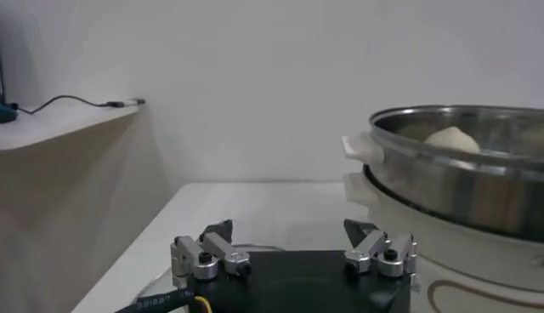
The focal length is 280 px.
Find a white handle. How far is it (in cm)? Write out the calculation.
Position in the image: (363, 150)
Edge pixels: (344, 153), (380, 146)
Size in pixels = √((380 − 344)² + (153 − 146)²) = 37 px
Physical size ≈ 4.3 cm
Distance from the camera = focal length × physical size ÷ size in pixels = 280 × 4.3 ÷ 37 = 32.5 cm
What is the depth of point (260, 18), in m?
0.608
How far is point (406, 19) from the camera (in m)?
0.586
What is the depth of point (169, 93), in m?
0.674
